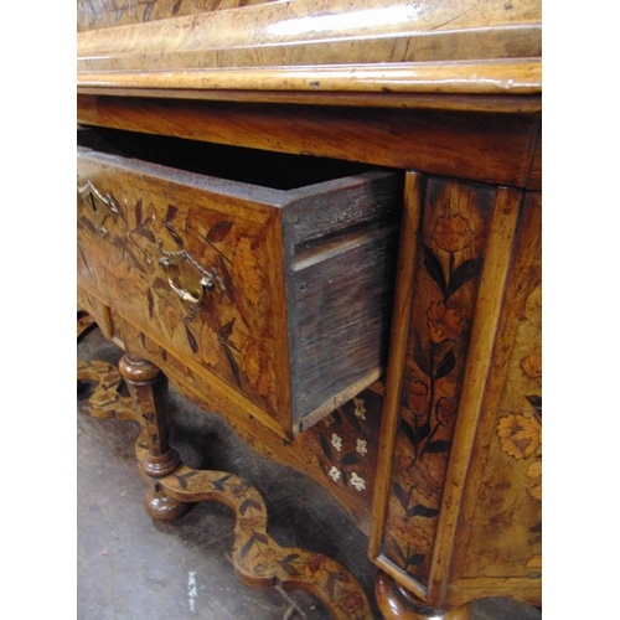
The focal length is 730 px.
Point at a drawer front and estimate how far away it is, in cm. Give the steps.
Position in the image: (192, 262)
Endpoints: (83, 150), (289, 425)
Apparent size = sqrt((289 - 83)^2 + (425 - 150)^2) = 344 px
Real size ≈ 33.7 cm
Depth = focal length * real size / apparent size = 730 * 33.7 / 344 = 71.5 cm
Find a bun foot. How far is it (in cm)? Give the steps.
Position in the image: (164, 506)
Endpoints: (144, 500), (185, 512)
Apparent size = sqrt((185 - 144)^2 + (512 - 500)^2) = 43 px
Real size ≈ 7.7 cm
Depth = focal length * real size / apparent size = 730 * 7.7 / 43 = 130.7 cm
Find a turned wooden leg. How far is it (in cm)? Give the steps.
Position in the image: (154, 432)
Endpoints: (140, 360), (169, 518)
Apparent size = sqrt((169 - 140)^2 + (518 - 360)^2) = 161 px
Real size ≈ 28.4 cm
Depth = focal length * real size / apparent size = 730 * 28.4 / 161 = 128.8 cm
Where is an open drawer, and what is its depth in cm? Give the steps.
Position in the image: (246, 263)
Endpoints: (77, 169), (385, 342)
Apparent size = sqrt((385 - 77)^2 + (342 - 169)^2) = 353 px
Real size ≈ 33.5 cm
Depth = focal length * real size / apparent size = 730 * 33.5 / 353 = 69.3 cm
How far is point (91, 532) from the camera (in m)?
1.304
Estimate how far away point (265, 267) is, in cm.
62.6
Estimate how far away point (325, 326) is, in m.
0.661
